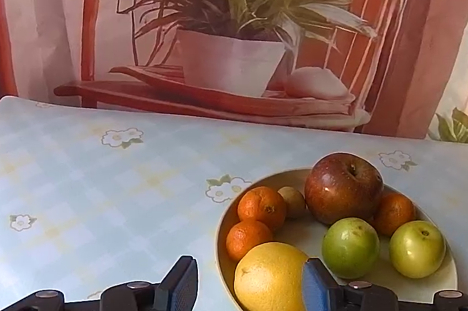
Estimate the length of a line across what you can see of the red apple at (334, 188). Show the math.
Physical span: about 6.7 cm
Endpoints: (304, 192), (382, 182)
Apparent span = sqrt((382 - 304)^2 + (192 - 182)^2) = 79 px
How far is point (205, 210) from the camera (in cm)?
36.5
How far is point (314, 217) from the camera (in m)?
0.359
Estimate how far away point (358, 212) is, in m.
0.324
